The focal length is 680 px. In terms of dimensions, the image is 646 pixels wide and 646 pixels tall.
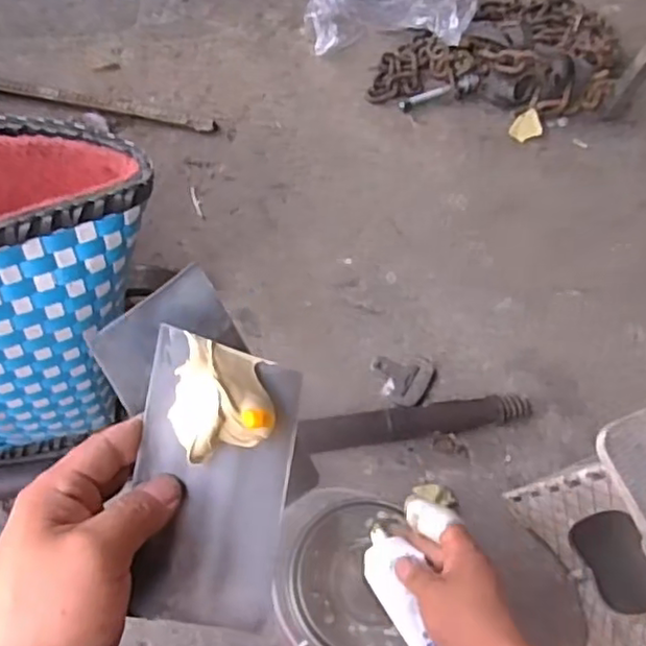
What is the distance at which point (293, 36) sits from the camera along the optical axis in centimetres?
121.5

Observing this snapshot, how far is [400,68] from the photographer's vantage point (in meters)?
1.17

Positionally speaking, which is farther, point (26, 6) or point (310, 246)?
point (26, 6)

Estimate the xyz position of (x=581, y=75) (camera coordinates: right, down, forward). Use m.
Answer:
(0.403, -0.388, 1.137)

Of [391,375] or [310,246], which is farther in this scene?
[310,246]

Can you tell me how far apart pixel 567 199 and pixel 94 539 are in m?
0.99

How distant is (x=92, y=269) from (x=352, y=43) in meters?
0.79

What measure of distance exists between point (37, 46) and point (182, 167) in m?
0.38

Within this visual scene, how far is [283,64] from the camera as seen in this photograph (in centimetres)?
117.9

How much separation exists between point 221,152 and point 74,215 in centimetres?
54.6

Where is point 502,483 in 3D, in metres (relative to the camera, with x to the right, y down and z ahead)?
(0.218, 0.202, 0.849)

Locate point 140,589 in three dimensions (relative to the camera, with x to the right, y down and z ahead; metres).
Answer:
(-0.088, 0.126, 0.308)

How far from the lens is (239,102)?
1.12 metres

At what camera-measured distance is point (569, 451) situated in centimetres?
89.1

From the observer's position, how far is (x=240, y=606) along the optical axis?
0.32m

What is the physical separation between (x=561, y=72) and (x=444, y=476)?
0.69 metres

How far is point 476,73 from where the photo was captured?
1.17 meters

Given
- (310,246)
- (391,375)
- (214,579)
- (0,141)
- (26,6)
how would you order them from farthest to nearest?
1. (26,6)
2. (310,246)
3. (391,375)
4. (0,141)
5. (214,579)

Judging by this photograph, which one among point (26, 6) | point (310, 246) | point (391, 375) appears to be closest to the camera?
point (391, 375)

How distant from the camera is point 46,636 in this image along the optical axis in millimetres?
245

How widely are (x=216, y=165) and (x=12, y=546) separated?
0.86m

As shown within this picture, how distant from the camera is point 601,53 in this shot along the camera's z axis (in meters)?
1.22
